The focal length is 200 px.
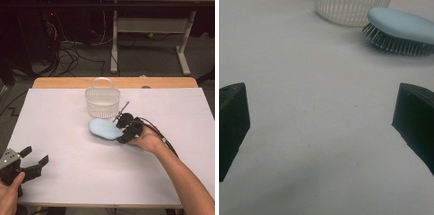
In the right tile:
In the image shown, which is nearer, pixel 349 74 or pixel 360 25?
pixel 349 74

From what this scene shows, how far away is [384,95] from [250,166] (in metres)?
0.151

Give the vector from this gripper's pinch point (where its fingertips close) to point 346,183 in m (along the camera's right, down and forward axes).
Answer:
(0.017, 0.057, 0.027)

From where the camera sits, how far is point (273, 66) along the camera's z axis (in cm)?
21.0

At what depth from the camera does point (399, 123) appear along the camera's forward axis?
0.103m

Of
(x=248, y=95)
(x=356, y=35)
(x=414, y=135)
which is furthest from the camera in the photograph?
(x=356, y=35)

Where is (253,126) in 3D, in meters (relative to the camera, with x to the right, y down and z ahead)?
(-0.058, 0.015, 0.151)

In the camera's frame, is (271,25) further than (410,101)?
Yes

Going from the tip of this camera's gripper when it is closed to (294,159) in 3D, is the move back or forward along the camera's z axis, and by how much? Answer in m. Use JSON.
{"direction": "forward", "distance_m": 0.031}

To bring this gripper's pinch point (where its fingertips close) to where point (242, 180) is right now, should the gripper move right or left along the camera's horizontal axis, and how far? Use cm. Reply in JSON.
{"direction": "left", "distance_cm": 5.0}

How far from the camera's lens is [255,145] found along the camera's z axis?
0.139 meters

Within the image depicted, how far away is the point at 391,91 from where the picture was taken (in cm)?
22.0

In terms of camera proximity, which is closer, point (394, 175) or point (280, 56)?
point (394, 175)

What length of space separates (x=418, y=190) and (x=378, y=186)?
0.029m

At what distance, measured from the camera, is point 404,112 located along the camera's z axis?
0.099 m

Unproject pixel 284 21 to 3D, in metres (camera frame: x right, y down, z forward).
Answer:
(-0.065, -0.132, 0.295)

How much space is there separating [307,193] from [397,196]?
0.204 feet

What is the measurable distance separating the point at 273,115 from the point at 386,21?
18.9cm

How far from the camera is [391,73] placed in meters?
0.245

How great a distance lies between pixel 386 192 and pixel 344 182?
1.17 inches

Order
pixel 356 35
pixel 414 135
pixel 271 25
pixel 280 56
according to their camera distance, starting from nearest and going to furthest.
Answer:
pixel 414 135
pixel 280 56
pixel 271 25
pixel 356 35

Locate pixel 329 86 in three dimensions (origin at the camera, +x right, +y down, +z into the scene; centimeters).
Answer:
(0.3, -2.2, 20.5)

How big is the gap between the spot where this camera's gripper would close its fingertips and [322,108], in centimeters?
7.2

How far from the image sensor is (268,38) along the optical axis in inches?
9.90

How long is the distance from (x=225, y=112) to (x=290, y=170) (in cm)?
7.2

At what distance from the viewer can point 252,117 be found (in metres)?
0.157

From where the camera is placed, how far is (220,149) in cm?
7.1
